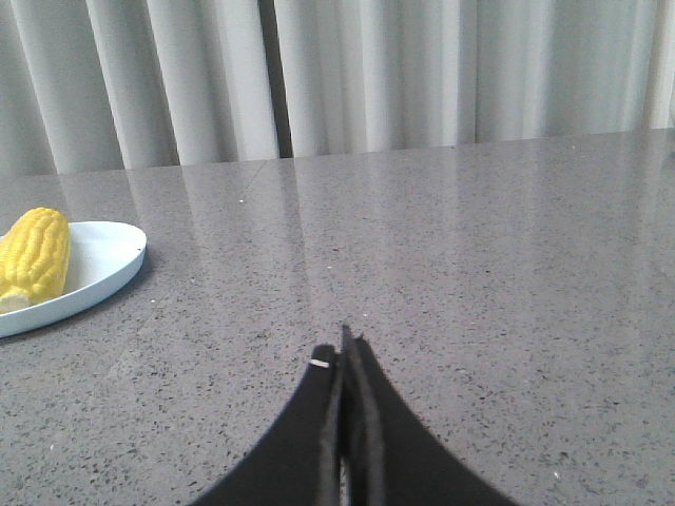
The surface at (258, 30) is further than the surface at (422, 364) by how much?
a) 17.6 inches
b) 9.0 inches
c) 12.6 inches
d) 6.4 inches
a)

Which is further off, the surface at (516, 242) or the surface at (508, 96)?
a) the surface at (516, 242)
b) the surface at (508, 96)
b)

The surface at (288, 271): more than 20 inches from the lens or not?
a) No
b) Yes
a)

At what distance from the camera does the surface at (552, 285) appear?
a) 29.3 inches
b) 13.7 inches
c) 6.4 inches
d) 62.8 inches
b)

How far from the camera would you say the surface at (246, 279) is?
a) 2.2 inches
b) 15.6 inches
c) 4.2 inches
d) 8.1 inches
b)

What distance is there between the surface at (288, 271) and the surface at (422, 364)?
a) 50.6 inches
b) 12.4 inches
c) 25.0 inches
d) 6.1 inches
d)

